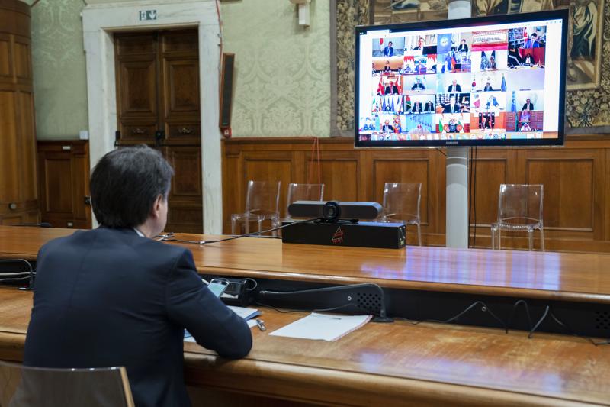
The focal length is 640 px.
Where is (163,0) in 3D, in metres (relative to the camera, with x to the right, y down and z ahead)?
(-1.44, -2.06, 6.46)

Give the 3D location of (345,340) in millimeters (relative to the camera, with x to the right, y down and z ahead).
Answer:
(107, 358, 1659)

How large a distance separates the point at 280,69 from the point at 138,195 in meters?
4.85

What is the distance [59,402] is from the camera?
4.11ft

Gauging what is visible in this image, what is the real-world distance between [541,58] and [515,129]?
15.0 inches

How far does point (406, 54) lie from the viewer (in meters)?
3.49

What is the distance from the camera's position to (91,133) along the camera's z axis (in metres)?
6.88

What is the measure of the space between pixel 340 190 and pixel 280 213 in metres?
0.67

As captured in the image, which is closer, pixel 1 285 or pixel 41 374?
pixel 41 374

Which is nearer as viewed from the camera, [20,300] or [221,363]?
[221,363]

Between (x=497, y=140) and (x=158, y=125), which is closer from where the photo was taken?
(x=497, y=140)

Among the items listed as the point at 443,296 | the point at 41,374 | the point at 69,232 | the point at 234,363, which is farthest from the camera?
the point at 69,232

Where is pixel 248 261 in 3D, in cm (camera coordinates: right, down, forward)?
(-20, 21, 225)

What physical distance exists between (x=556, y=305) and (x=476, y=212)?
3.98 m

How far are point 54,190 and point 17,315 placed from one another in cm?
559

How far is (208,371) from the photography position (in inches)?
60.1

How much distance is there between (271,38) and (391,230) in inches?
164

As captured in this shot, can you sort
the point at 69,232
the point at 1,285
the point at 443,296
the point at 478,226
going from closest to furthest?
the point at 443,296 < the point at 1,285 < the point at 69,232 < the point at 478,226

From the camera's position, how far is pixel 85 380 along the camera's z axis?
123cm

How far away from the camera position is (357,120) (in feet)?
11.8

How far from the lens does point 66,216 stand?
711 cm

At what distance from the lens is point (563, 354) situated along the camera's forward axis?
1.54 meters

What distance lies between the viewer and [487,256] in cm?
231
